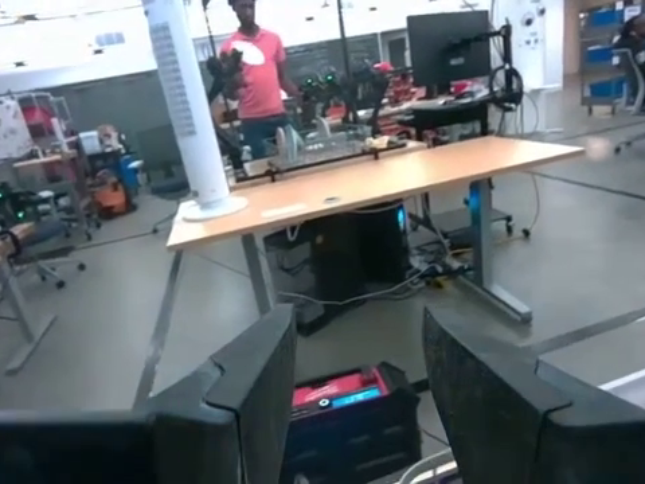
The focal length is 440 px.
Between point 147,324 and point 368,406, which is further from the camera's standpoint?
point 147,324

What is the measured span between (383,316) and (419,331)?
245 millimetres

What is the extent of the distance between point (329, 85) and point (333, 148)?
65.2cm

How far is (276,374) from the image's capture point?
0.254ft

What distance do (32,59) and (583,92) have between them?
6.118 meters

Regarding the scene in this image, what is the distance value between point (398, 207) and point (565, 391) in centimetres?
254.2

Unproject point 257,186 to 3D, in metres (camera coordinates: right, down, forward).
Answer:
(-0.342, -0.291, 2.286)

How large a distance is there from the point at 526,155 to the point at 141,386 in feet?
6.927

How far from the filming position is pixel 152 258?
3.877 meters

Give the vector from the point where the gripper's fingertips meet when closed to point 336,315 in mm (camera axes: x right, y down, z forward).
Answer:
(68, 385, 2299)

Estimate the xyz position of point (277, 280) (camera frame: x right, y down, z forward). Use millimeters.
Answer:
(-243, 207, 2347)

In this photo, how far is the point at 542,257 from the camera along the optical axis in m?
2.688

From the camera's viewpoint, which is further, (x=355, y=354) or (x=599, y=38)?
(x=599, y=38)

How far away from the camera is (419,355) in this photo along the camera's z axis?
6.570 ft

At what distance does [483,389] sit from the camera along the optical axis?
2.91 inches

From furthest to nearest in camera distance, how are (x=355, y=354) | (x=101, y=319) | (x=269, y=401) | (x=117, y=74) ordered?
(x=117, y=74)
(x=101, y=319)
(x=355, y=354)
(x=269, y=401)

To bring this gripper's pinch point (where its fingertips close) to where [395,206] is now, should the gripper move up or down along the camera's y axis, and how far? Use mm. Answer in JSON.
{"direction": "up", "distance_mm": 226}

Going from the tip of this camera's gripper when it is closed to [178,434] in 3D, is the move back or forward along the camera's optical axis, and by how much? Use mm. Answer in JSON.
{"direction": "back", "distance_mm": 72}

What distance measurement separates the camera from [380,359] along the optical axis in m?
2.023

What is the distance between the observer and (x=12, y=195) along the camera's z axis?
3.089 m

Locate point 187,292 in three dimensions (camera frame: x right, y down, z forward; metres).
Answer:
(-0.964, 0.360, 3.096)

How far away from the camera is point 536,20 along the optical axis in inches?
203.05

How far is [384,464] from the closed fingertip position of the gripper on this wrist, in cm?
132.2

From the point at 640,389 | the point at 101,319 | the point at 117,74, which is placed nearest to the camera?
the point at 640,389

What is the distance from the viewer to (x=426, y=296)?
2485 millimetres

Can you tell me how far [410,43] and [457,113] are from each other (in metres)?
0.521

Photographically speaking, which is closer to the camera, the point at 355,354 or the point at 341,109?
the point at 355,354
